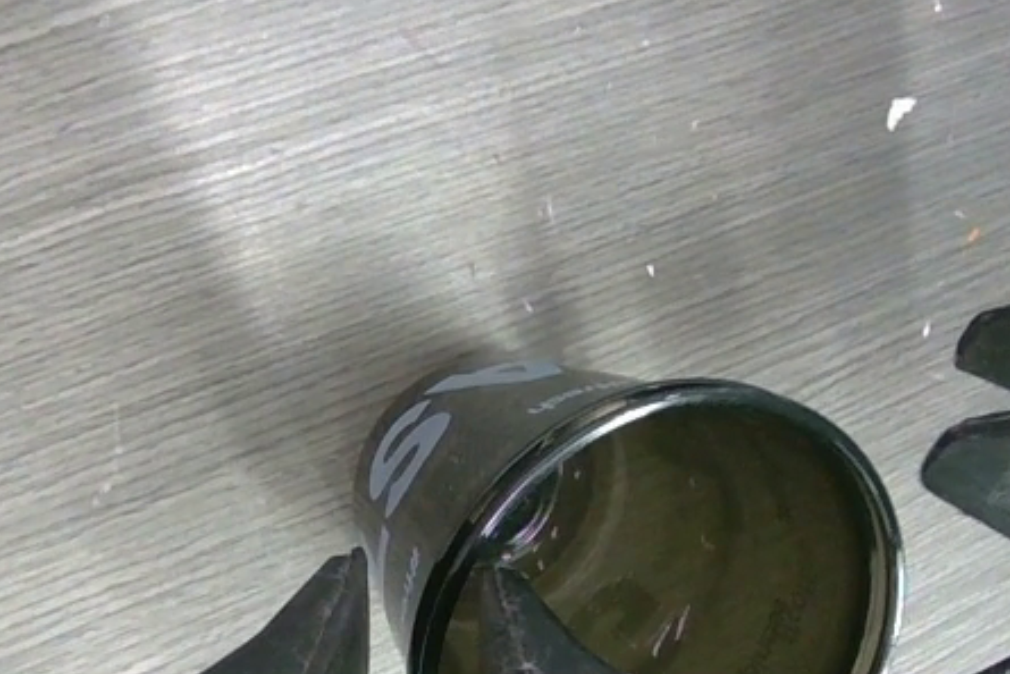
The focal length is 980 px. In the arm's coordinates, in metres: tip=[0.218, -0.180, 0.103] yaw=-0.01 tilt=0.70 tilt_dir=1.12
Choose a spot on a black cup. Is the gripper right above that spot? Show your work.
Black cup: pixel (643, 570)
Going straight down, the gripper lands at: (419, 577)
Offset right in the image ≈ 0.064 m
Offset up in the image ≈ -0.020 m
Image right, in the arm's axes = (cos(yaw), sin(yaw)) = (cos(-0.01), sin(-0.01)) = (1.000, -0.010)
Image up, in the arm's axes = (-sin(yaw), cos(yaw)) = (0.010, 1.000)
Move = offset right × image right + offset up × image up = 0.064 × (1.000, -0.010) + (-0.020) × (0.010, 1.000) = (0.064, -0.021) m
Target = tip + move = (0.218, -0.180) + (0.064, -0.021) = (0.282, -0.201) m
Distance to move = √(0.064² + (-0.021)²) = 0.067 m
Lined up (within 0.02 m)? 0.067 ≥ 0.02, so no
